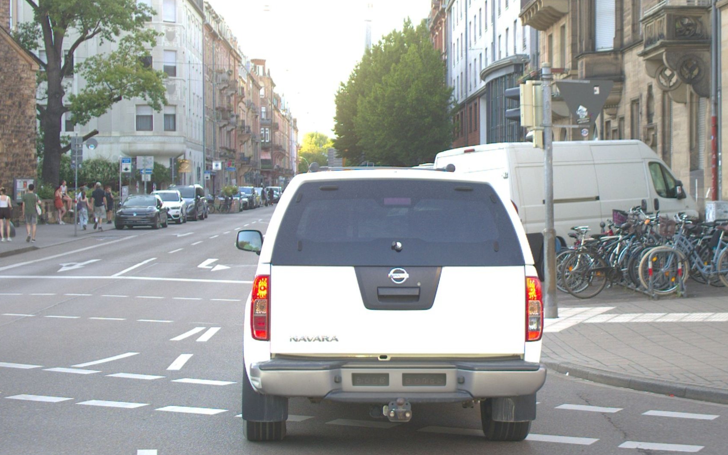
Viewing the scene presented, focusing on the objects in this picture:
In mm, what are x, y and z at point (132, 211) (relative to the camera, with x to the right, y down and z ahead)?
(-9678, -679, 61626)

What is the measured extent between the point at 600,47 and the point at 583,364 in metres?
32.0

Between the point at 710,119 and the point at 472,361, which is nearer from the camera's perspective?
the point at 472,361

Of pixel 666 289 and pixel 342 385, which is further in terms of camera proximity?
pixel 666 289

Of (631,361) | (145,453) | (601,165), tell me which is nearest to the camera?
(145,453)

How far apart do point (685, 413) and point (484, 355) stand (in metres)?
3.23

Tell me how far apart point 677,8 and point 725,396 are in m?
23.3

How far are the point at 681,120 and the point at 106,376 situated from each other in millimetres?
28283

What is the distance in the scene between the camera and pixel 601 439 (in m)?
9.71

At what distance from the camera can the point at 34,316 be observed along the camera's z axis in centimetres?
1927

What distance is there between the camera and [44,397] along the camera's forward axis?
38.1 ft

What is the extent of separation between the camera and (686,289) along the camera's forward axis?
2124cm

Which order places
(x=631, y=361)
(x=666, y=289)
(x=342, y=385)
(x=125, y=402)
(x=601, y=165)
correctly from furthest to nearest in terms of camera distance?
1. (x=601, y=165)
2. (x=666, y=289)
3. (x=631, y=361)
4. (x=125, y=402)
5. (x=342, y=385)

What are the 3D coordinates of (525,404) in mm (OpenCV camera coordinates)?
(908, 992, 8295)

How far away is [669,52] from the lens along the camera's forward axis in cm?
3513

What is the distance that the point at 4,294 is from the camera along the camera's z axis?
23.9 m

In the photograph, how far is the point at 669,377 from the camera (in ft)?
41.7

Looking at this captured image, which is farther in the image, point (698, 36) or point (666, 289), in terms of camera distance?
point (698, 36)

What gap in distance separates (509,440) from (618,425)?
153 cm

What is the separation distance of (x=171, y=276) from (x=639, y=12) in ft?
69.0

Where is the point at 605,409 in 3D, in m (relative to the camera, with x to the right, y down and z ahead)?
(1.82, 1.36, 11.09)

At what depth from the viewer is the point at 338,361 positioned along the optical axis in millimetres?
8331

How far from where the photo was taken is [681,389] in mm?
12245
